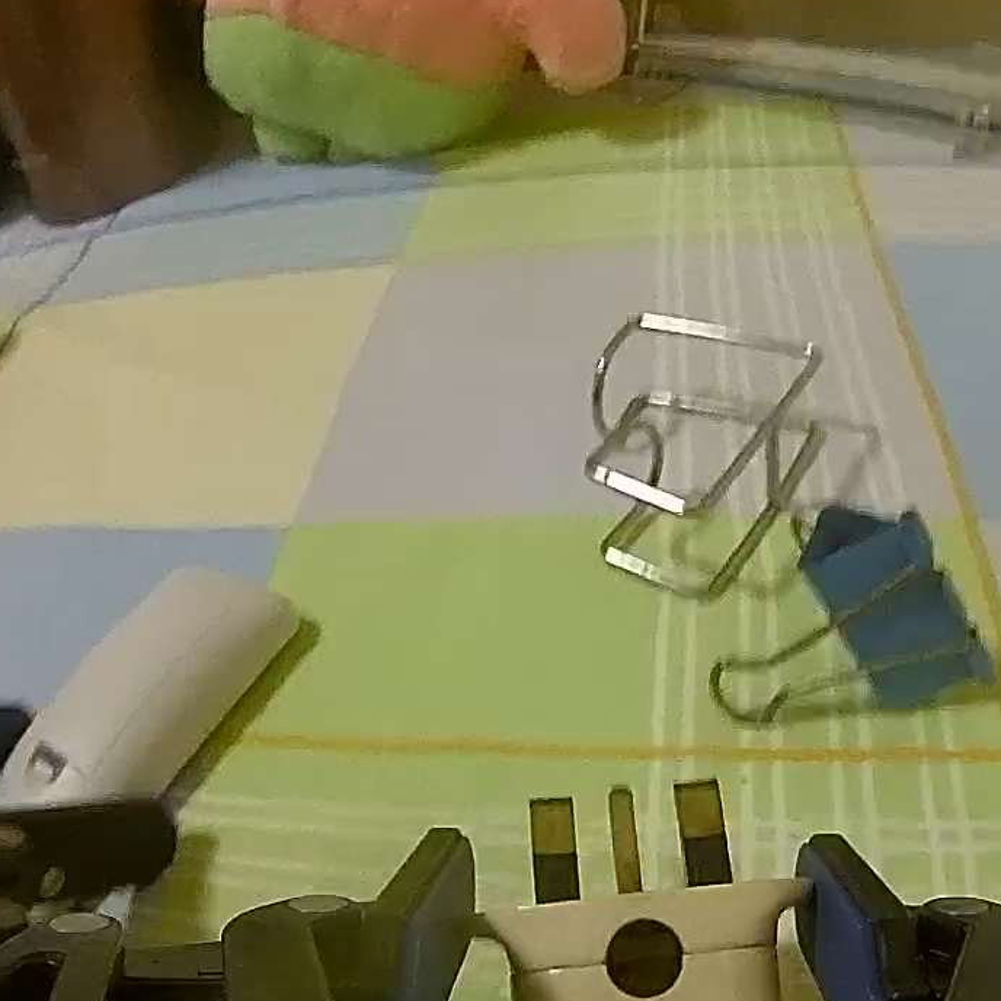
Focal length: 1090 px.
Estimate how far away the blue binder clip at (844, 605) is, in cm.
21.0
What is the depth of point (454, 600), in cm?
25.2
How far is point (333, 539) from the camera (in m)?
0.27
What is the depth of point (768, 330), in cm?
32.2
